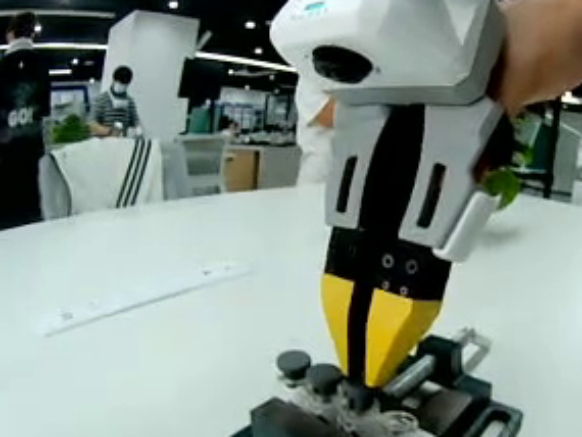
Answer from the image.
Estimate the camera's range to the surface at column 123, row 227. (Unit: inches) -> Estimated at 33.4 in.
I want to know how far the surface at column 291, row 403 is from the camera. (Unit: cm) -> I'd say 21.1 cm.
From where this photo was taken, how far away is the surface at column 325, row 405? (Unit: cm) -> 20.0 cm from the camera.
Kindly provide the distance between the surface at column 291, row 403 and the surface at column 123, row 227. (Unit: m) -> The distance is about 0.730 m.
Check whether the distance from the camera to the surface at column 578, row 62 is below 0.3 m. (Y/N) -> Y
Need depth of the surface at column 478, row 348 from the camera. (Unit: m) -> Maybe 0.350 m.
